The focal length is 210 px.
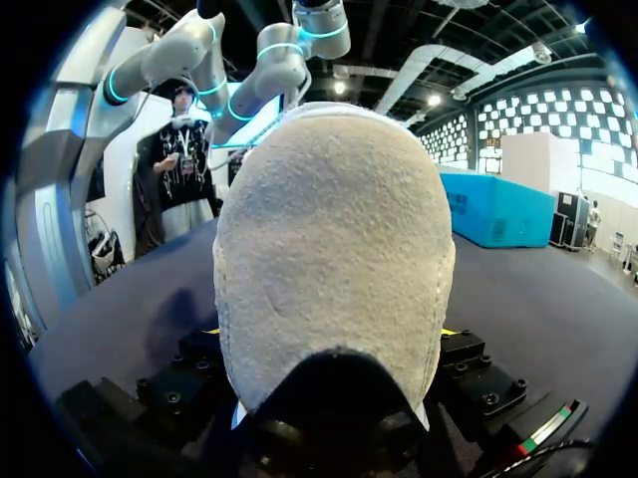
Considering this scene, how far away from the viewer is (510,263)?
10.32 inches

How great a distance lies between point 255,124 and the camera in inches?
62.35

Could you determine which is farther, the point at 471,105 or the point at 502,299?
the point at 471,105

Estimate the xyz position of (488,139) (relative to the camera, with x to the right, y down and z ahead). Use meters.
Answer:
(4.359, -2.942, 4.111)

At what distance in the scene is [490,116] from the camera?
3734 millimetres

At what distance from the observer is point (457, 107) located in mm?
4385

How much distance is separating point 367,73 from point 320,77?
1335 millimetres

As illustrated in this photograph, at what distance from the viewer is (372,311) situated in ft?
0.154

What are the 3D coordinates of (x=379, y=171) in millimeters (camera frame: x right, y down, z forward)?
(11, -18, 49)

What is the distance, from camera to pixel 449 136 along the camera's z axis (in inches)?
214.82

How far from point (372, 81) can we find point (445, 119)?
2.825 m

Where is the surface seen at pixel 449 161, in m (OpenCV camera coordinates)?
(3.778, -2.711, 5.704)

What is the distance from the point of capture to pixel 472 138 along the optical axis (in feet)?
15.622

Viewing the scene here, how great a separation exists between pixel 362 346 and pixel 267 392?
0.095 ft

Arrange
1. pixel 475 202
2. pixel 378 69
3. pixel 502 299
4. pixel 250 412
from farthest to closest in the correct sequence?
pixel 378 69, pixel 475 202, pixel 502 299, pixel 250 412

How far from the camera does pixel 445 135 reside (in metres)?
5.610

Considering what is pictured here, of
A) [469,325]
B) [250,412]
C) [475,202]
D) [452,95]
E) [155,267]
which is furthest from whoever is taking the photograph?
[452,95]

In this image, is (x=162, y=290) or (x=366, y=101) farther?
(x=366, y=101)

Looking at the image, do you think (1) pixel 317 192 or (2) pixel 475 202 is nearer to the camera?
(1) pixel 317 192

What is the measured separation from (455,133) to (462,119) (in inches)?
22.23

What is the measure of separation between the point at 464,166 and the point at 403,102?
2.894 metres

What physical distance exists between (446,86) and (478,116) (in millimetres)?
1306

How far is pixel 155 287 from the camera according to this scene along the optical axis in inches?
7.06
